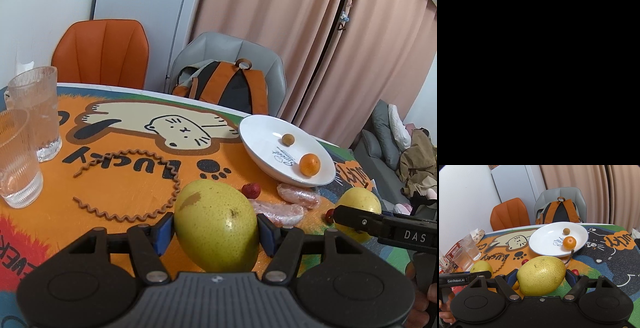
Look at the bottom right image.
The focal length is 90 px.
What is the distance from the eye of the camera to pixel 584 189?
1.084 metres

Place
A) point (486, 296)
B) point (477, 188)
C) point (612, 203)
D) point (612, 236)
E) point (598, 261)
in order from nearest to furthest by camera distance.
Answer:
point (486, 296)
point (598, 261)
point (612, 236)
point (477, 188)
point (612, 203)

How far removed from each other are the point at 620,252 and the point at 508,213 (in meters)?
1.141

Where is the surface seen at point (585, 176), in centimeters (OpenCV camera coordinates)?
(63.0, -102.0, 94.5)

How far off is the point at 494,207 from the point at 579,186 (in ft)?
3.984

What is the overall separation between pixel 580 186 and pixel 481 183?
1344 millimetres

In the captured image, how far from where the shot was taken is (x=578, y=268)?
0.237 m

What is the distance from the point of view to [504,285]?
7.2 centimetres

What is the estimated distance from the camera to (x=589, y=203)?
1.210 meters

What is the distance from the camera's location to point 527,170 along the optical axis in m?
0.763

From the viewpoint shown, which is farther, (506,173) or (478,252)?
(506,173)

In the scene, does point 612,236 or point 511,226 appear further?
point 511,226

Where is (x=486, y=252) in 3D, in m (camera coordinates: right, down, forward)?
(-0.295, 0.024, 0.433)

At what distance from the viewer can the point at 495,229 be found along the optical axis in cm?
104.2

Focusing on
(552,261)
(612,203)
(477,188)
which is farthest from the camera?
(612,203)

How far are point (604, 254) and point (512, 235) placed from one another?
451 millimetres

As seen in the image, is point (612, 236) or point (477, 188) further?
point (477, 188)

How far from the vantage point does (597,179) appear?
2.941 feet

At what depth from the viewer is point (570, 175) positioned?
1.019m

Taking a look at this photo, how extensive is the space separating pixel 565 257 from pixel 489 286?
219mm

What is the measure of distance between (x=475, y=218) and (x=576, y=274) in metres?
1.064

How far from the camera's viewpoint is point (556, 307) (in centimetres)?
4.8

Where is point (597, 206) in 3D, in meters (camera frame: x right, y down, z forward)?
(0.880, -0.652, 1.196)
